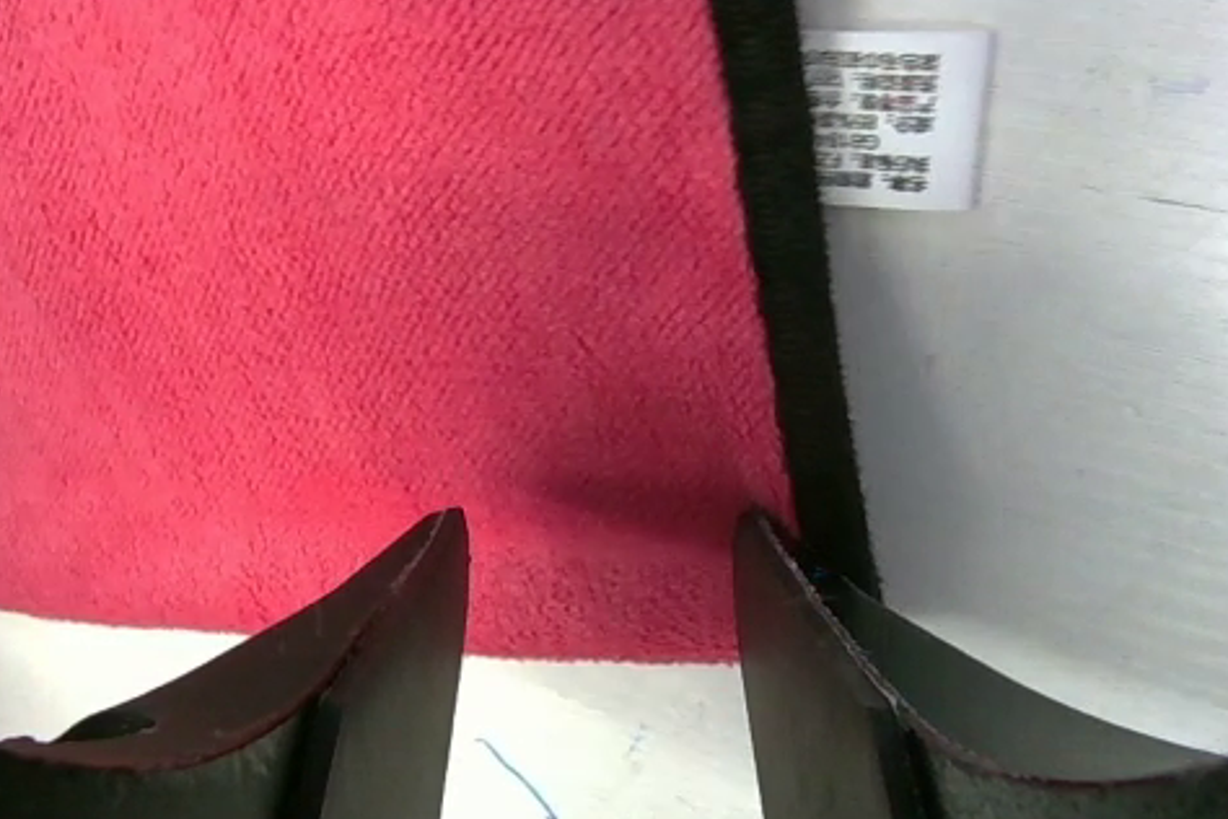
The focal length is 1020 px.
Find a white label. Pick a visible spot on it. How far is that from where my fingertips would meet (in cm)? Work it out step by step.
Where the fingertips would meet: at (599, 535), depth ≈ 14.9 cm
White label: at (895, 92), depth ≈ 12.0 cm
Forward = object depth - fingertip depth = 12.0 - 14.9 = -2.9 cm
Right of the fingertips ≈ 3.5 cm
Down from the fingertips ≈ -5.6 cm
Straight-line distance = √(forward² + right² + down²) = √((-2.9)² + 3.5² + (-5.6)²) = 7.2 cm
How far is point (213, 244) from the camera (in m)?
0.171
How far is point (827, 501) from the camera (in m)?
0.143
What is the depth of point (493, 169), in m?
0.142
